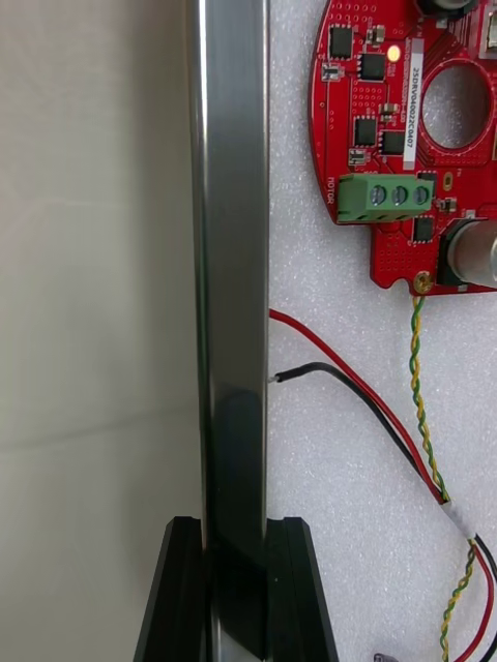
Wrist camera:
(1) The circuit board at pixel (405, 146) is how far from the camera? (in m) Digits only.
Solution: 0.135
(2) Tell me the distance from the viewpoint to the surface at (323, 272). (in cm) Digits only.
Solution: 14.1
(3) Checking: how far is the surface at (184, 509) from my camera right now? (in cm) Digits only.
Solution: 14.9
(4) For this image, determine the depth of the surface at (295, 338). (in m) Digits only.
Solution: 0.145
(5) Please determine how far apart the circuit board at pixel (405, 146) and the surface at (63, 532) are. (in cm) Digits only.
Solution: 17.5
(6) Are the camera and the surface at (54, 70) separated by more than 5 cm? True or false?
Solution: true
